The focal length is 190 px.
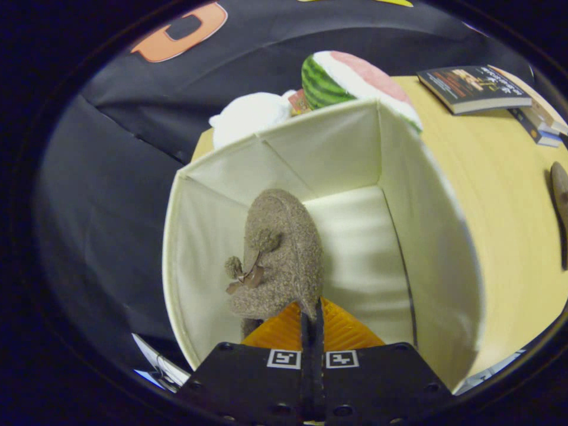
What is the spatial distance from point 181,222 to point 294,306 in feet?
0.416

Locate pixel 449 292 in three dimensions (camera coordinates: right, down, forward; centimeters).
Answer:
(10.0, 5.8, 7.4)

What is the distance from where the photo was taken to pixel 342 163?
181mm

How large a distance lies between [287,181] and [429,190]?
0.151m

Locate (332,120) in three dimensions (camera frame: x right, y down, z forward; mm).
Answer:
(33, -79, 123)

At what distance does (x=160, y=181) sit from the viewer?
674mm

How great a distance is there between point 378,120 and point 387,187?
10.3 centimetres

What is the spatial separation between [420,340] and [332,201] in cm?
24.5

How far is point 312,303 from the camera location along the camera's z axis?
0.111 m

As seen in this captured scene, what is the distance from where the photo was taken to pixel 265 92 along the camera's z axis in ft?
1.569

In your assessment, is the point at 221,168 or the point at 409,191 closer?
the point at 409,191

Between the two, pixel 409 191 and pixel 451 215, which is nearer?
pixel 451 215

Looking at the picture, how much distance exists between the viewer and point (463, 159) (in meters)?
0.187

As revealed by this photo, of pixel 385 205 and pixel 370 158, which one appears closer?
pixel 370 158

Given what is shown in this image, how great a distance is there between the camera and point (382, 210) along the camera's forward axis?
22.1 cm

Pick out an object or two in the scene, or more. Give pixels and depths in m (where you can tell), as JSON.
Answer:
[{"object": "wooden table", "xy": [498, 195]}, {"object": "box floor", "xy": [360, 236], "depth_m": 0.223}, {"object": "watermelon-shaped cushion", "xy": [350, 80], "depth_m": 0.169}, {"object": "fuzzy brown shoe", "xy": [282, 254]}, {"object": "open cream fabric storage box", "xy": [433, 248], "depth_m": 0.100}]

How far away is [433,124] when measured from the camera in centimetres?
22.9

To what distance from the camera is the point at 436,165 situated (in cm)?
7.4
